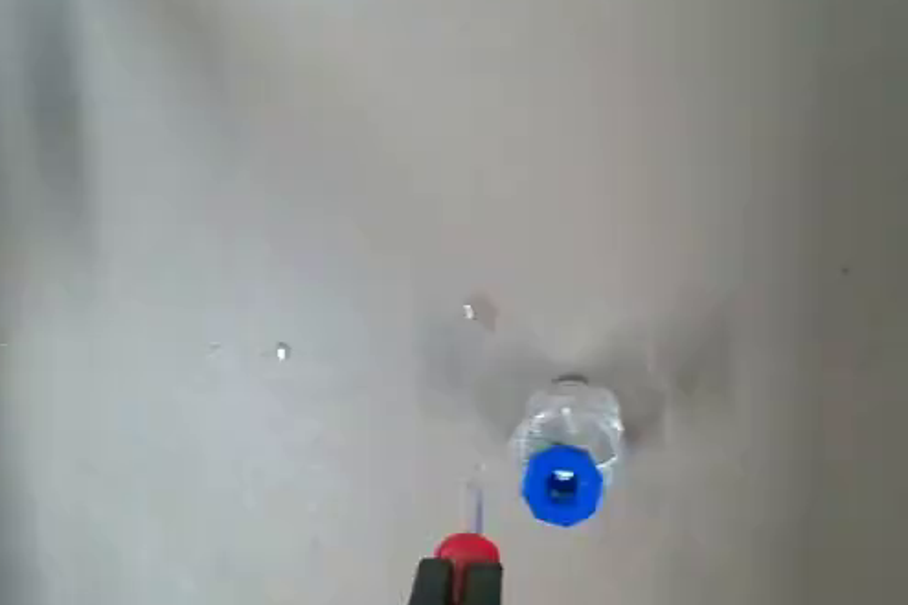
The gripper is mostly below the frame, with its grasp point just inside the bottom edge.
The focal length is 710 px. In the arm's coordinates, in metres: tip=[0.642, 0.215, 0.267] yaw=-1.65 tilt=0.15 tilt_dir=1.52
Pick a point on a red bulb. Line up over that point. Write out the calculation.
Red bulb: at (464, 547)
Going straight down, the gripper lands at: (551, 399)
Error right in the image ≈ 0.000 m
Error up in the image ≈ 0.011 m (measured parallel to the ground, though from here the point appears below the landing spot)
Image right, in the arm's axes = (cos(yaw), sin(yaw)) = (cos(-1.65), sin(-1.65)) = (-0.079, -0.997)
Image up, in the arm's axes = (-sin(yaw), cos(yaw)) = (0.997, -0.079)
Move = error right * image right + error up * image up = 0.000 * (-0.079, -0.997) + 0.011 * (0.997, -0.079) = (0.011, -0.001) m
New position = tip + move = (0.642, 0.215) + (0.011, -0.001) = (0.653, 0.214) m
Length of the move = sqrt(0.011^2 + (-0.001)^2) = 0.011 m
Lined up already (within 0.02 m)? 0.011 < 0.02, so yes
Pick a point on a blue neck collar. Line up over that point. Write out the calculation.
Blue neck collar: at (557, 484)
Going straight down, the gripper lands at: (551, 399)
Error right in the image ≈ 0.007 m
Error up in the image ≈ -0.029 m
Image right, in the arm's axes = (cos(yaw), sin(yaw)) = (cos(-1.65), sin(-1.65)) = (-0.079, -0.997)
Image up, in the arm's axes = (-sin(yaw), cos(yaw)) = (0.997, -0.079)
Move = error right * image right + error up * image up = 0.007 * (-0.079, -0.997) + (-0.029) * (0.997, -0.079) = (-0.029, -0.005) m
New position = tip + move = (0.642, 0.215) + (-0.029, -0.005) = (0.613, 0.210) m
Length of the move = sqrt((-0.029)^2 + (-0.005)^2) = 0.029 m
Lined up already (within 0.02 m)? 0.029 >= 0.02, so no
